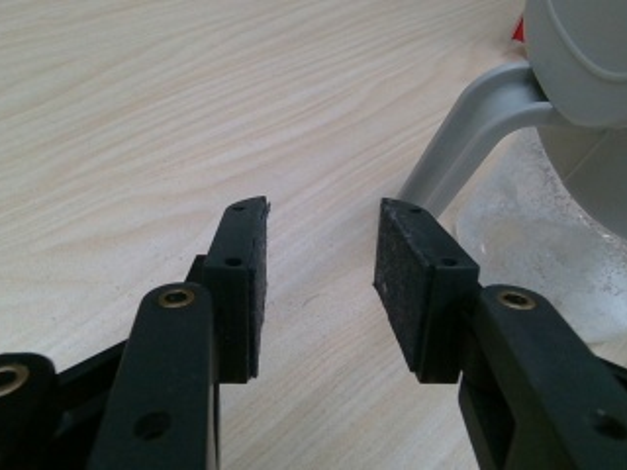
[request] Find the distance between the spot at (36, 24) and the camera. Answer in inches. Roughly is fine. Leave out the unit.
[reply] 10
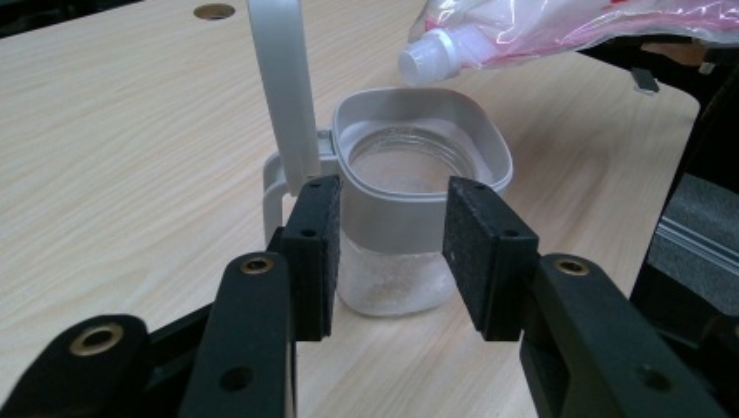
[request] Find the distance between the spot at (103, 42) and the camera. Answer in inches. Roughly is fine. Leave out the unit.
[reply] 16
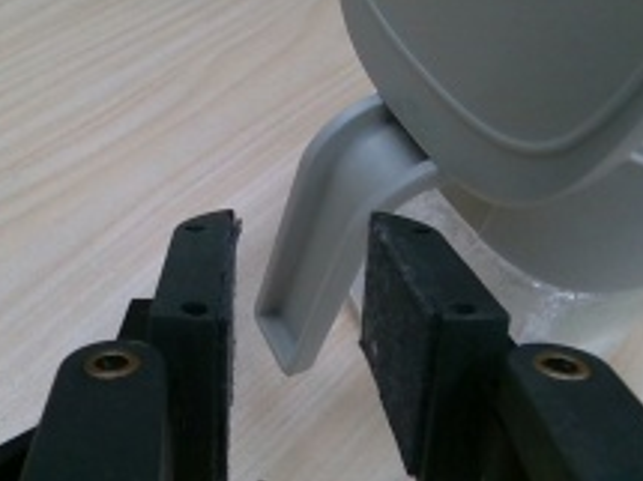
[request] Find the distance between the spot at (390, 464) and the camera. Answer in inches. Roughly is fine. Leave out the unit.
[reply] 7
